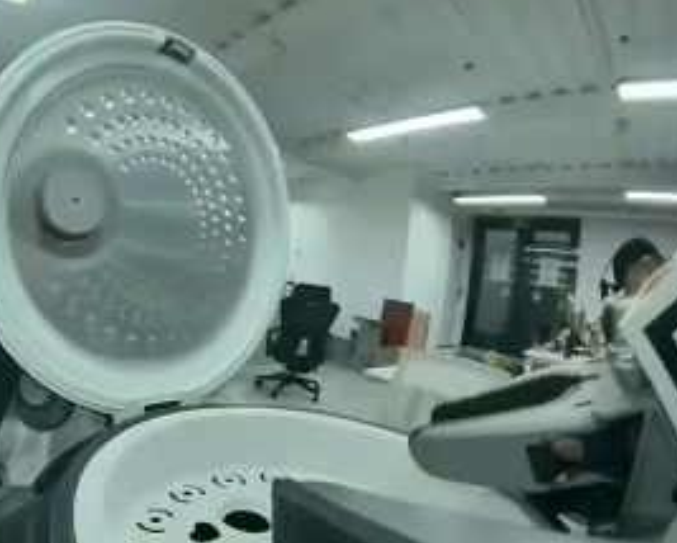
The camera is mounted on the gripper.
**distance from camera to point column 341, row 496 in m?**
Roughly 0.08 meters.

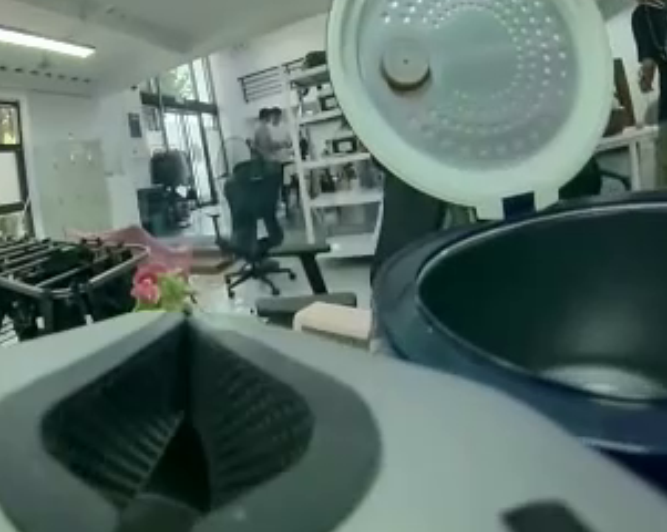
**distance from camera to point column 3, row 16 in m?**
Roughly 1.25 meters.

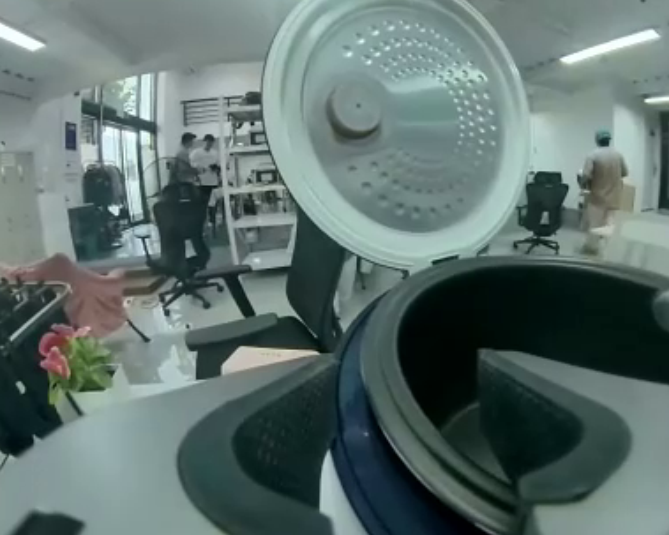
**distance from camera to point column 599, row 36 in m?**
Roughly 1.40 meters.

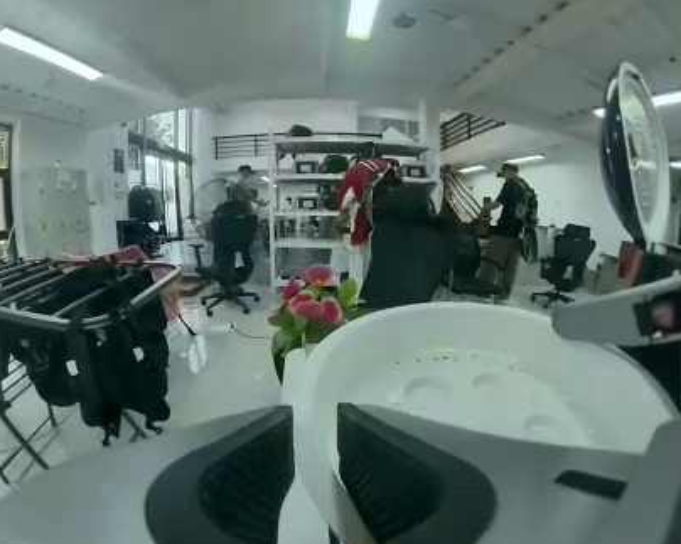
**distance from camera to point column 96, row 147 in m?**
Roughly 2.60 meters.

